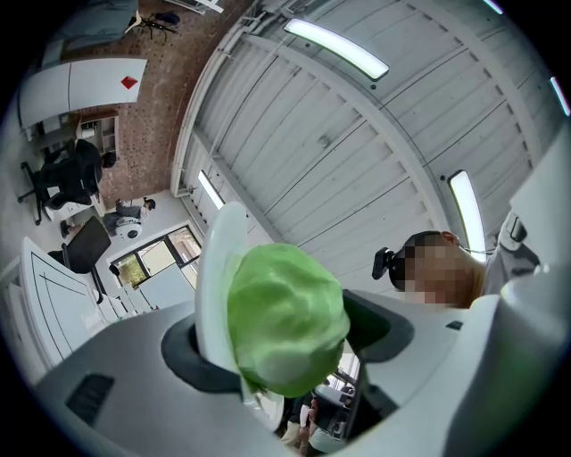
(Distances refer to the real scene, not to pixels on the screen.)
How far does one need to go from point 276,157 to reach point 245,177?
637 mm

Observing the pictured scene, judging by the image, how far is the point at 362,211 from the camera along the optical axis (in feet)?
4.648

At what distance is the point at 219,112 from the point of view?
178.0 cm

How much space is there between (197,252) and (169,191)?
1863 millimetres

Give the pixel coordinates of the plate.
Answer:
(219, 268)

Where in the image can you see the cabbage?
[285, 321]

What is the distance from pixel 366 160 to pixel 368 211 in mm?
566

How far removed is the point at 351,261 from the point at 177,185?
12.813ft

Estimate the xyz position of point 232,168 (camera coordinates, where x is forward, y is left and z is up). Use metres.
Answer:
(2.086, 0.916, 0.988)

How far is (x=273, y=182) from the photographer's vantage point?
1827 mm

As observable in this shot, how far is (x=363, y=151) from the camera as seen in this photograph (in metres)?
1.178

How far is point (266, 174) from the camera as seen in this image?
5.998 feet

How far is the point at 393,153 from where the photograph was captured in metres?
1.029

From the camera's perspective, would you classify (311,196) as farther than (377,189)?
Yes

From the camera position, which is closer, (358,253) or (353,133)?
(353,133)

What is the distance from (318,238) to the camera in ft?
5.972

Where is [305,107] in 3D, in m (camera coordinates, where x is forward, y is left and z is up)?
(1.241, -0.218, 1.370)

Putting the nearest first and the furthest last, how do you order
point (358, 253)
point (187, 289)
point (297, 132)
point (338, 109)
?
point (338, 109)
point (297, 132)
point (358, 253)
point (187, 289)

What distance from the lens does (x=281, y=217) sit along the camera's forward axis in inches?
78.02
